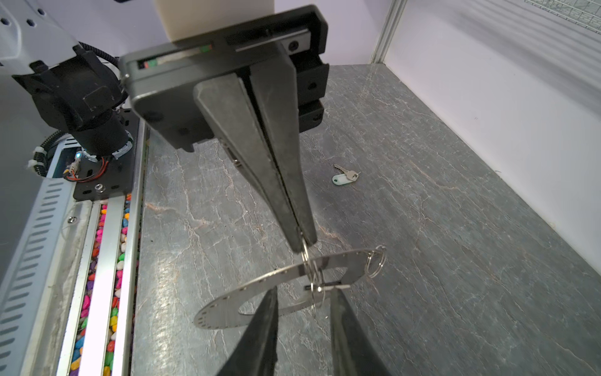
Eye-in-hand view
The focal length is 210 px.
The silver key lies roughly 34.0cm from the fingertips.
